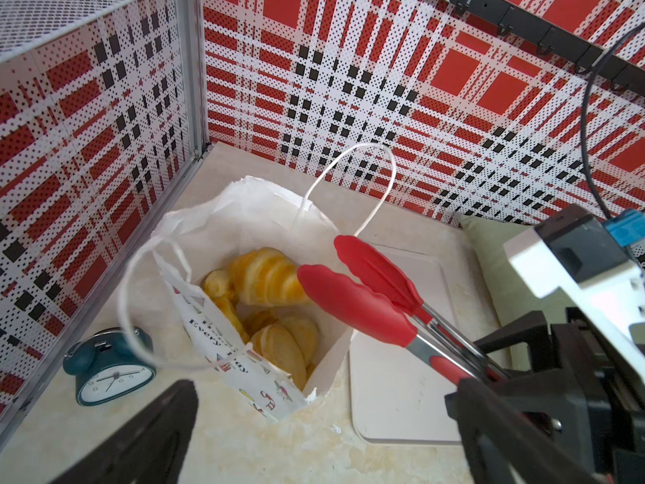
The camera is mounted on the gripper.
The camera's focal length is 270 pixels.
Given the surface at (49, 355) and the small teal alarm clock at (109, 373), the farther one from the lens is the surface at (49, 355).
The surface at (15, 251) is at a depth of 32.9 centimeters.
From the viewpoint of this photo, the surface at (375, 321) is 19.6 centimeters away.
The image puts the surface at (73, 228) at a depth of 40.7 centimeters.
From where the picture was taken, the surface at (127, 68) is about 42.4 centimeters away.
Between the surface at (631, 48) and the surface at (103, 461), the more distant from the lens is the surface at (631, 48).
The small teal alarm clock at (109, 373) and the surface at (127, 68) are 41.9 centimeters apart.
